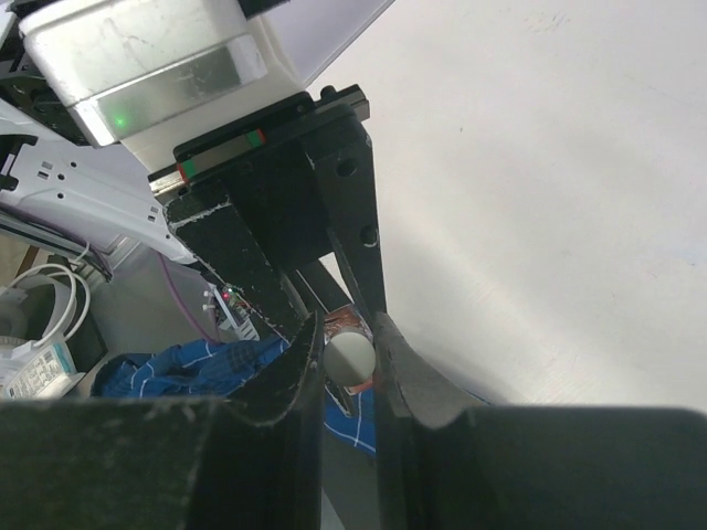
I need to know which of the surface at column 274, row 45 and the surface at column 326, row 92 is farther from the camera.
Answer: The surface at column 326, row 92.
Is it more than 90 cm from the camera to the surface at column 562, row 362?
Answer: No.
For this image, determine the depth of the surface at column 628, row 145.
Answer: Approx. 49.7 cm.
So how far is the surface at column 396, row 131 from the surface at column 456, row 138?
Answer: Approx. 9.6 cm.
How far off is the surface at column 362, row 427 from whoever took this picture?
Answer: Approx. 49.2 cm.
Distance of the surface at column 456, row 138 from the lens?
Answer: Approx. 59.6 cm.
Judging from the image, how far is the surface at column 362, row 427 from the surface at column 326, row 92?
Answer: Approx. 41.8 cm.
